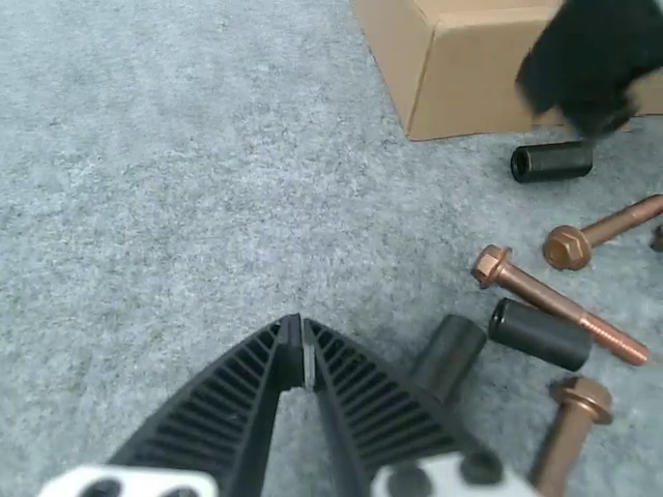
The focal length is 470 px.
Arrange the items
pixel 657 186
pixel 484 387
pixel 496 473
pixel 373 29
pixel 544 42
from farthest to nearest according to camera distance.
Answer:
pixel 373 29
pixel 657 186
pixel 484 387
pixel 544 42
pixel 496 473

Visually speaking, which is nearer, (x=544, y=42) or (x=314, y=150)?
(x=544, y=42)

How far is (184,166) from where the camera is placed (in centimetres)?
23.2

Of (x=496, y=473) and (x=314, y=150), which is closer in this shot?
(x=496, y=473)

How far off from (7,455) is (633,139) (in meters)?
0.323

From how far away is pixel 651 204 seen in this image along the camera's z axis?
22.4 cm

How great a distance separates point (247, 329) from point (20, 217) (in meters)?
0.118

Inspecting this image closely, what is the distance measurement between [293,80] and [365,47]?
0.179ft

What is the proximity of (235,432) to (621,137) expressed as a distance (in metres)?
0.265

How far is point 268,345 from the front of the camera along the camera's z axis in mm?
121

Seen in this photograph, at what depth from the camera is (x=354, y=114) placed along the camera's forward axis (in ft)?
0.848

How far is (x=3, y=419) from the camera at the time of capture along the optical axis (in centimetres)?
16.8

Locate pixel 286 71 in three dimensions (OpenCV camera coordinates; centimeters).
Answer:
(-2.5, -10.4, 27.5)

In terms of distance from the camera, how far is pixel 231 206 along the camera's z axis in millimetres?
221

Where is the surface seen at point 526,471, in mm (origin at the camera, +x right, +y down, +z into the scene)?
(70, 79, 167)

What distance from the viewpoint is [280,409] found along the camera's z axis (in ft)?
0.572

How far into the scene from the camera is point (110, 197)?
0.220m
